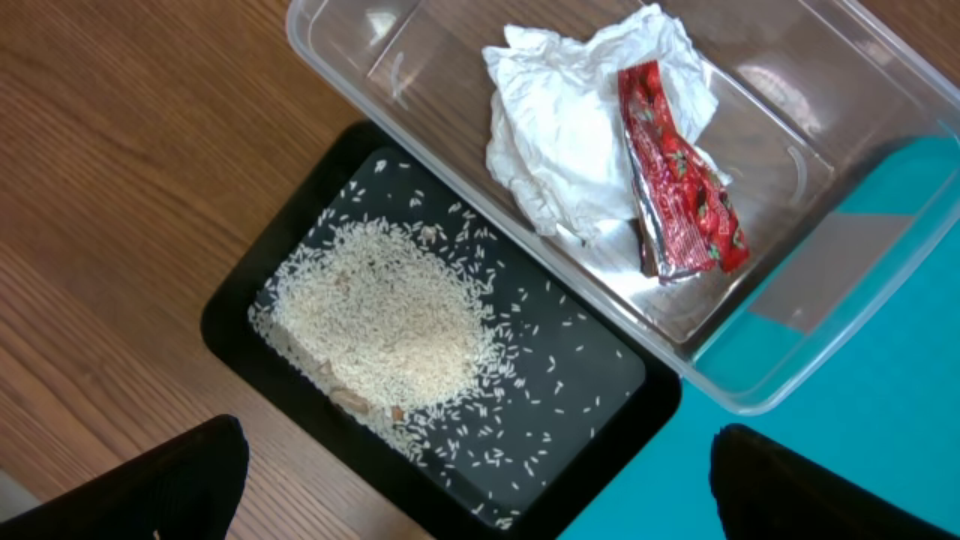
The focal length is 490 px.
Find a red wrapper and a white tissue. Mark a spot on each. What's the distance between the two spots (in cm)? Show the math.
Red wrapper: pixel (687, 216), depth ≈ 28.8 cm
White tissue: pixel (558, 162), depth ≈ 30.4 cm
Difference in the image plane ≈ 8.2 cm
Depth difference = 30.4 - 28.8 = 1.6 cm
Total distance = √(difference in the image plane² + depth difference²) = √(8.2² + 1.6²) = 8.4 cm
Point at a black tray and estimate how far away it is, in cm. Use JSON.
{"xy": [545, 507], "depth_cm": 34.7}
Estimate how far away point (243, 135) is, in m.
0.343
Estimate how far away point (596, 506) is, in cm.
35.0
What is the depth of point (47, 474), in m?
0.372
